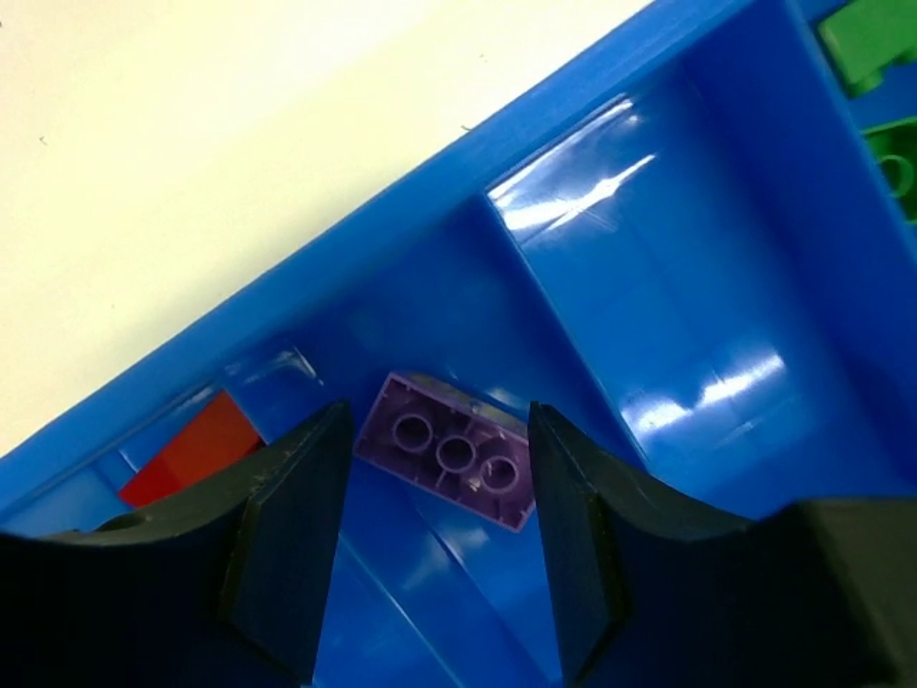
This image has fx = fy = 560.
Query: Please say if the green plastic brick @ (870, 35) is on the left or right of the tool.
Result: From what I can see, right.
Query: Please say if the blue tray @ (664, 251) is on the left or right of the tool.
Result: From what I can see, right.
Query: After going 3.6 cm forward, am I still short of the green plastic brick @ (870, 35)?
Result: Yes.
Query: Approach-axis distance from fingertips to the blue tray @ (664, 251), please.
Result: That'd be 0.066 m.
